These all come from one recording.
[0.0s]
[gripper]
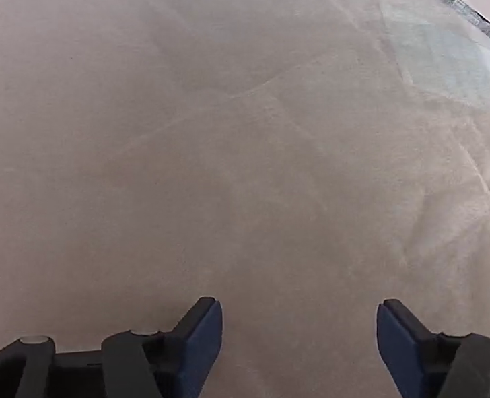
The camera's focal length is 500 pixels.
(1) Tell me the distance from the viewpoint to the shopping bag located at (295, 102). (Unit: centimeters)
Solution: 24.5
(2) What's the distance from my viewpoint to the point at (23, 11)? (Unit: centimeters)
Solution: 21.8
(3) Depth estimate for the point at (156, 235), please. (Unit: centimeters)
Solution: 18.1
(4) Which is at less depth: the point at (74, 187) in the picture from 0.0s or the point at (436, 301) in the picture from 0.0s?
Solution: point at (74, 187) in the picture from 0.0s
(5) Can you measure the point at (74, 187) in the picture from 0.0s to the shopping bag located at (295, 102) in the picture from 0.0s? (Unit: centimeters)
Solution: 11.8
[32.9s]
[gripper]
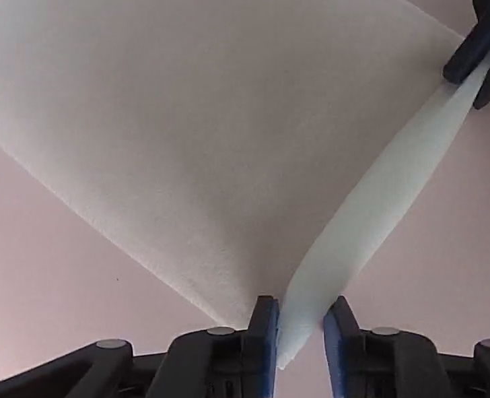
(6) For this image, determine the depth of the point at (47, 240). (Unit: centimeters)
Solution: 18.7
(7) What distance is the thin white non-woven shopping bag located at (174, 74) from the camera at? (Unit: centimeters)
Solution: 20.1
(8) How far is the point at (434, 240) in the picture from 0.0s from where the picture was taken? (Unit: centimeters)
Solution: 22.7
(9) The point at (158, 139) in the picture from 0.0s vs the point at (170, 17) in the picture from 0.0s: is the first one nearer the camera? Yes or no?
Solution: Yes.
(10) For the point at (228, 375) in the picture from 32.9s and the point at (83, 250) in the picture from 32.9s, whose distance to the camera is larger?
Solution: point at (83, 250) in the picture from 32.9s
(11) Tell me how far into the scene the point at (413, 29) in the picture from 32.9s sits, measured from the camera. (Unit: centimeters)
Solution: 19.7
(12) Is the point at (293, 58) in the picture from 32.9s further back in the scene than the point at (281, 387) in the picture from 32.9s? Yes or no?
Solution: Yes.
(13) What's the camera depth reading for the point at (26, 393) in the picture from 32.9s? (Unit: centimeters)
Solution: 7.6
